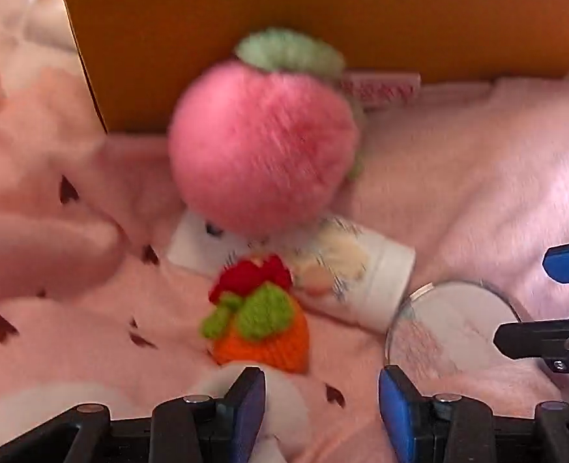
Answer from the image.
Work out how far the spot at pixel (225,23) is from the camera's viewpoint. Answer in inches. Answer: 7.5 in.
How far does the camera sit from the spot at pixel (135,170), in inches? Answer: 8.9 in.
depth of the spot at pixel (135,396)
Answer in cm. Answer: 14.2 cm.
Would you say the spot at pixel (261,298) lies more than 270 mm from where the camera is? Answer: No.
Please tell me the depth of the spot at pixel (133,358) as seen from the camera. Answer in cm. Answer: 16.2 cm.
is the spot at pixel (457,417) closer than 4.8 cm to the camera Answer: No.
